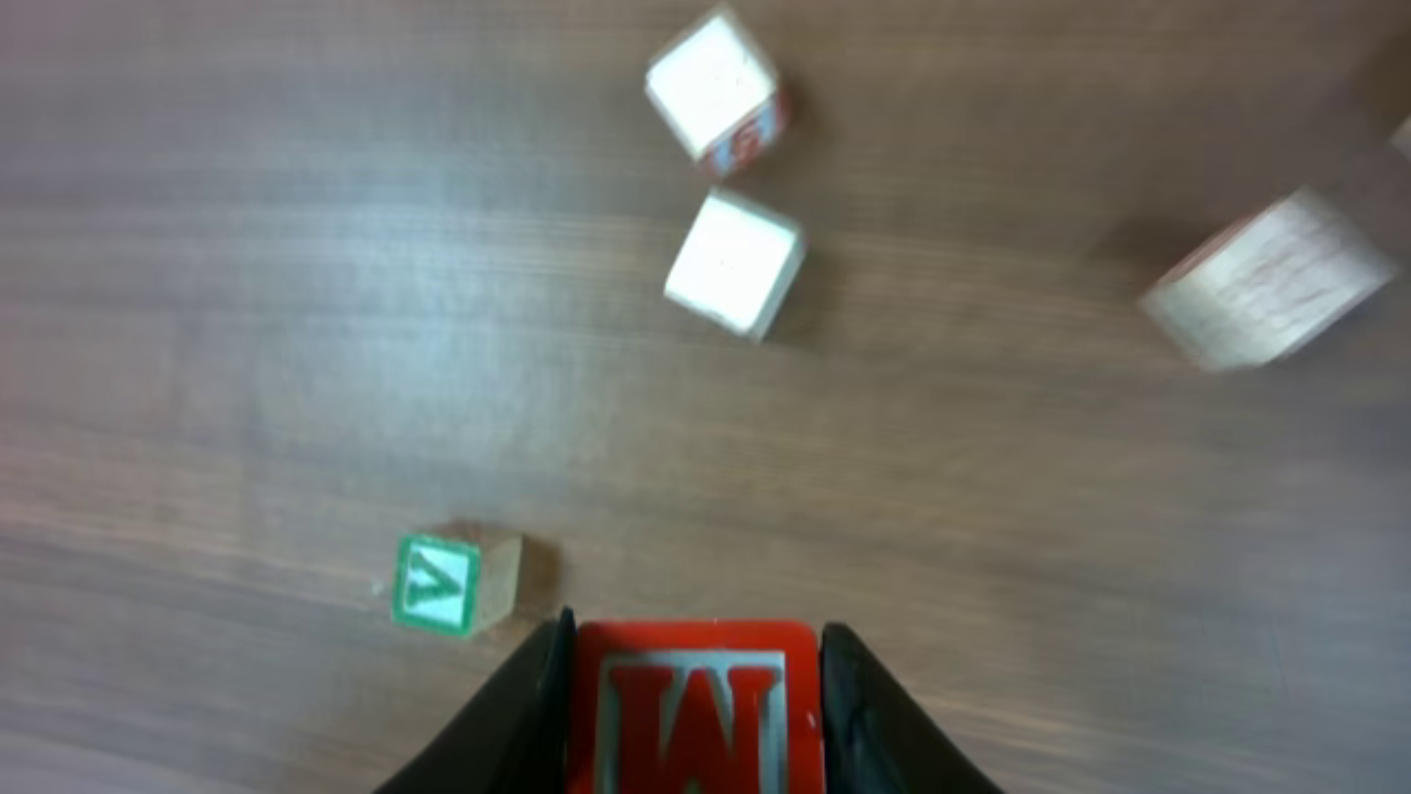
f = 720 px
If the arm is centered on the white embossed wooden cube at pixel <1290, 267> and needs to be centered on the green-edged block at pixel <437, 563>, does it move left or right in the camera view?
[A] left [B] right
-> A
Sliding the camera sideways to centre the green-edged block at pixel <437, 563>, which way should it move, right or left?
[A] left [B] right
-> A
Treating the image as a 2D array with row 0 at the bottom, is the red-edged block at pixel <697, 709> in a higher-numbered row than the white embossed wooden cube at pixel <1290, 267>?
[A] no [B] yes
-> A
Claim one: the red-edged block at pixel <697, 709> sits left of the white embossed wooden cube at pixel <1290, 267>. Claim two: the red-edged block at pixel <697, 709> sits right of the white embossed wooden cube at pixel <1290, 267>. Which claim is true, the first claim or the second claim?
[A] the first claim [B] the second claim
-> A
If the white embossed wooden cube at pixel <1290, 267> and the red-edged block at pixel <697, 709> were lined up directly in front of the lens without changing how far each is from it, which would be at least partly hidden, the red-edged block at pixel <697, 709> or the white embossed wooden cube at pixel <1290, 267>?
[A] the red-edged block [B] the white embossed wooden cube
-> B
